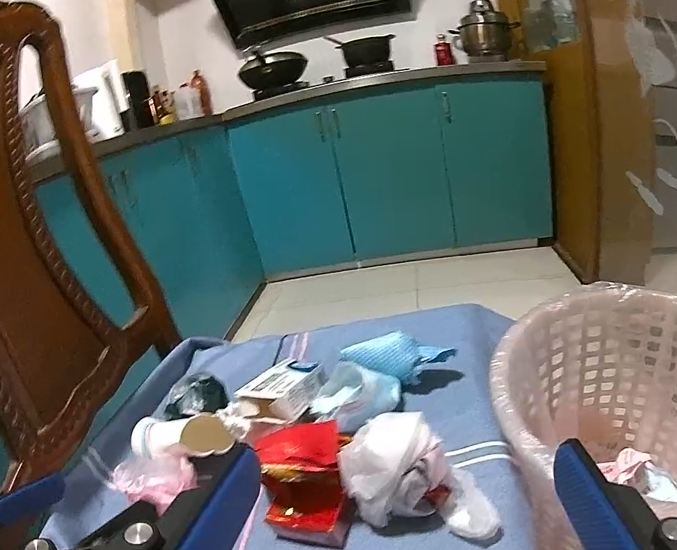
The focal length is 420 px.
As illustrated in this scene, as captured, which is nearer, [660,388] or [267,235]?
[660,388]

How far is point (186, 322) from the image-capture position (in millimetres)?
1215

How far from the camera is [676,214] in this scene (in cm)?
66.5

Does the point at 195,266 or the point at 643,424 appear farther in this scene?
the point at 195,266

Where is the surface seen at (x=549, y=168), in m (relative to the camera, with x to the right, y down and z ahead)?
(0.825, -0.457, 1.483)

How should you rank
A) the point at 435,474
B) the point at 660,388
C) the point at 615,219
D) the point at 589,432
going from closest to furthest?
the point at 435,474
the point at 660,388
the point at 589,432
the point at 615,219

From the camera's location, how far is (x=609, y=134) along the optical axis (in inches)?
37.13

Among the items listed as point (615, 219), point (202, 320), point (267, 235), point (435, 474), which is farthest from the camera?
point (267, 235)

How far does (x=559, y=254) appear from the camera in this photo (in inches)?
59.97

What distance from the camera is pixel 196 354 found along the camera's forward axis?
55.1 cm

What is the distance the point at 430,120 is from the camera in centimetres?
148.9

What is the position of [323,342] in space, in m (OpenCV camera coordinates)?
(-0.019, 0.081, 0.493)

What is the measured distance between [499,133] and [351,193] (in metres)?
0.63

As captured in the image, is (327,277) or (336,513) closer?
(336,513)

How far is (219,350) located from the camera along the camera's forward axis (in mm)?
546

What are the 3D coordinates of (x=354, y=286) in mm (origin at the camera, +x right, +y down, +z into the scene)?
(63, 45, 1653)

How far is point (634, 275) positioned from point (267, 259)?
4.700 ft

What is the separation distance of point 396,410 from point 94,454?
320mm

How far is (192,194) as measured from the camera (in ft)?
4.38

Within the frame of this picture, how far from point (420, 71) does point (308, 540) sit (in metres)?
1.53

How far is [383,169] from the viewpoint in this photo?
62.84 inches

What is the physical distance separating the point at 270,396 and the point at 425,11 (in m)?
2.04

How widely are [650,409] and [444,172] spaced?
133.1 centimetres
